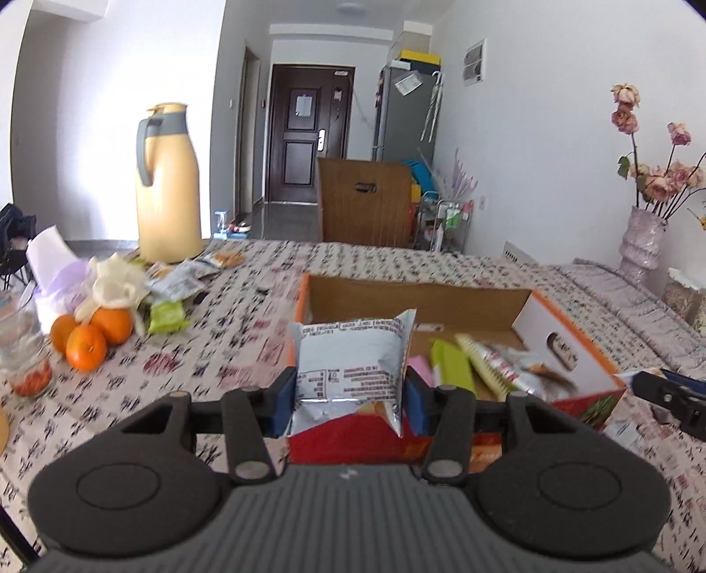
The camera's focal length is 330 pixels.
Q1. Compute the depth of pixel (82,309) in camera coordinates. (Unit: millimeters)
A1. Close to 298 millimeters.

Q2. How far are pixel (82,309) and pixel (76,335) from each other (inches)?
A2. I get 1.8 inches.

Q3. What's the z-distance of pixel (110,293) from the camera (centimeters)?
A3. Maybe 32.9 centimeters.

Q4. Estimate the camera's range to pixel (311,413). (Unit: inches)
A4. 5.0 inches.

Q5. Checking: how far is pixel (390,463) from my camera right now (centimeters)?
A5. Its depth is about 23.6 centimeters.

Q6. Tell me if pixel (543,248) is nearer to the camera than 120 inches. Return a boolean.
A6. True

